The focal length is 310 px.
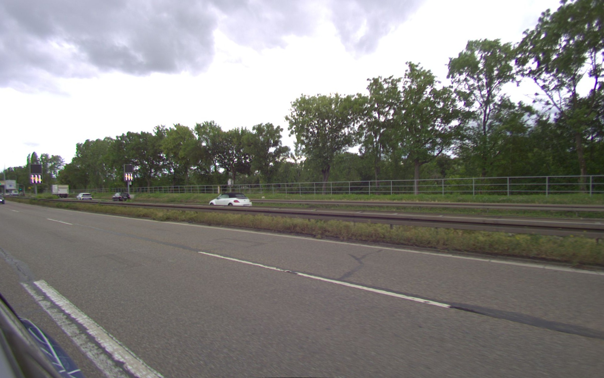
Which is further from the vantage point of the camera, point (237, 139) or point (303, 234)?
point (237, 139)

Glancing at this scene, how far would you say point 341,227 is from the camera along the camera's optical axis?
9.89m

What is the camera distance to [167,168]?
65285 millimetres

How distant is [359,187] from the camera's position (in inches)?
1485

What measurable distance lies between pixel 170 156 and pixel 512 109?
52929 millimetres

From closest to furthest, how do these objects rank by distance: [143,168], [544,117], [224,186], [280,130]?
[544,117]
[280,130]
[224,186]
[143,168]

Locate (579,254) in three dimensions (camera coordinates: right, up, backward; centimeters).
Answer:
(559, -129, -622)

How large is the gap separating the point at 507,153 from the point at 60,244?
95.4 feet

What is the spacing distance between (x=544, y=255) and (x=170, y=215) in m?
16.3

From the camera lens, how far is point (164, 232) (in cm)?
1190

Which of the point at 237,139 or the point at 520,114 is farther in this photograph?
the point at 237,139

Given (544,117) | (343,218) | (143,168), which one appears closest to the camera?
(343,218)

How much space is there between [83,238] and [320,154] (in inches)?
1004

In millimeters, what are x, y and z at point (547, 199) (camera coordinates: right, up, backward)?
(14446, -641, -18124)

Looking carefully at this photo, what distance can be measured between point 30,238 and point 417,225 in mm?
12823

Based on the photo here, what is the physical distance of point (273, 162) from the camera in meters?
40.5

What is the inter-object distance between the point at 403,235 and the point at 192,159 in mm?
49710

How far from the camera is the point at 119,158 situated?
65470 mm

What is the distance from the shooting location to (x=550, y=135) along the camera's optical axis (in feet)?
88.3

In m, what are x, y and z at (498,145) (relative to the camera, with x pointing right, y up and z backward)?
(16.05, 3.27, -25.06)

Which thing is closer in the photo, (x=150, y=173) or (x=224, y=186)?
(x=224, y=186)

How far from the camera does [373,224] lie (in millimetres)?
9745

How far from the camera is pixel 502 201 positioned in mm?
19411
